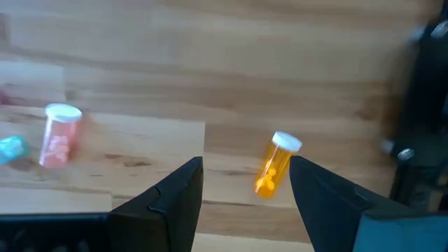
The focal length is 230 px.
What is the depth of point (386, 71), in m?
0.217
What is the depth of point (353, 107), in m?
0.226
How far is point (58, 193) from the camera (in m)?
0.257
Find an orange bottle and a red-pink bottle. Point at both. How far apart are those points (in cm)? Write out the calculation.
Orange bottle: at (276, 164), depth ≈ 23.6 cm
Red-pink bottle: at (58, 136), depth ≈ 24.0 cm
Gap across the image ≈ 23.4 cm
Depth gap = 24.0 - 23.6 = 0.4 cm
Distance = sqrt(gap across the image^2 + depth gap^2) = sqrt(23.4^2 + 0.4^2) = 23.4 cm
